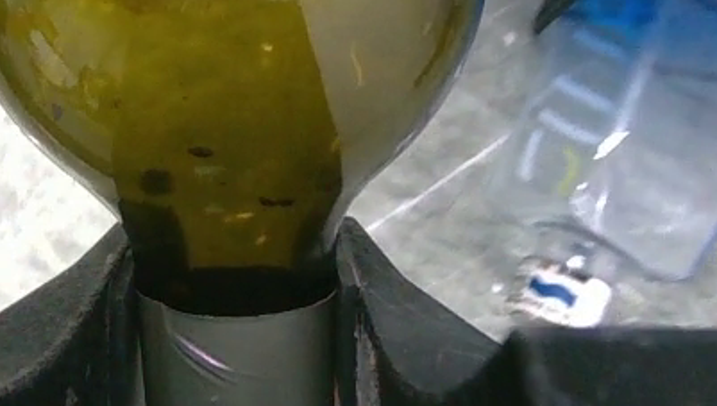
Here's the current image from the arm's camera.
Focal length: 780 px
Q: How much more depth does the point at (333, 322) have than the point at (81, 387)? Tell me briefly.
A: Around 1.3 inches deeper.
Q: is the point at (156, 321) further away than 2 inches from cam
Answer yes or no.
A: yes
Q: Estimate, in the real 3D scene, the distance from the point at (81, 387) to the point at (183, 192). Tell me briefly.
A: About 1.0 inches.
